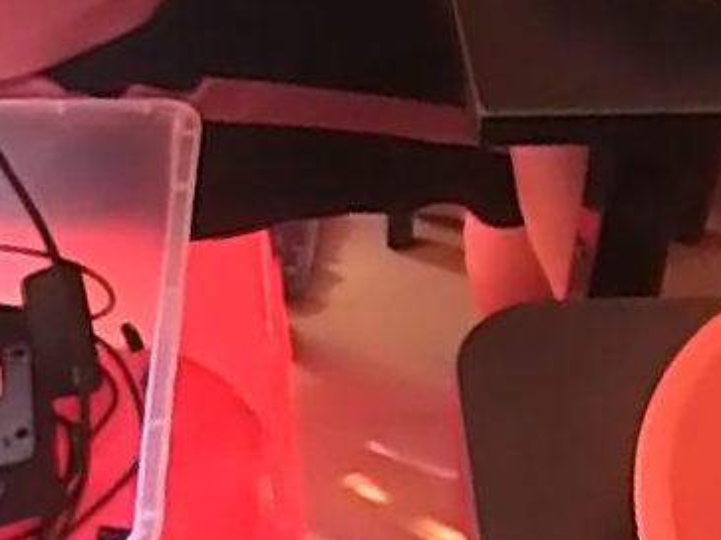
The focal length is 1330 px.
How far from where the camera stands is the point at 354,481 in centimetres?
131.0

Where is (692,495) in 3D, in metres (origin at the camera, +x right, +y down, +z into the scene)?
(0.082, 0.056, 0.327)

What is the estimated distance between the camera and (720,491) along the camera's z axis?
33.5cm

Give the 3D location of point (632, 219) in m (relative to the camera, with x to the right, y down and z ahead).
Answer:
(0.109, -0.020, 0.525)

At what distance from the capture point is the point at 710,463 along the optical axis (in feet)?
1.107

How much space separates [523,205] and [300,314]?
0.556 meters

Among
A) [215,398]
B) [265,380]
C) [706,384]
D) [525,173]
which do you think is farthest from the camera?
[265,380]

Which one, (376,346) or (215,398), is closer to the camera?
(215,398)

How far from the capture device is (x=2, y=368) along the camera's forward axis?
26.61 inches

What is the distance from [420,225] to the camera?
1.502m

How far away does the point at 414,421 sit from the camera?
53.30 inches

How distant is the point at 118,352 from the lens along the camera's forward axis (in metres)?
0.786

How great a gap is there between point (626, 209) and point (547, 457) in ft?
0.628

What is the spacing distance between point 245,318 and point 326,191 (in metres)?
0.198

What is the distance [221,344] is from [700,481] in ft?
2.303

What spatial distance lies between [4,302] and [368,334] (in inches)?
29.70

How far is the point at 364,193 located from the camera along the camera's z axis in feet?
3.027

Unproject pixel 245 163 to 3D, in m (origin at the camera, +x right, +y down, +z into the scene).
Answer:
(-0.073, -0.068, 0.852)

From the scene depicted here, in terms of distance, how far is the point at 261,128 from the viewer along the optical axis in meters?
0.841

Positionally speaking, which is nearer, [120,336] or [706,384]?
[706,384]

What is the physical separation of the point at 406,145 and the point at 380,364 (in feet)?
1.857

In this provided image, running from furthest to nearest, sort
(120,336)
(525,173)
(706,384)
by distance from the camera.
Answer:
(525,173), (120,336), (706,384)
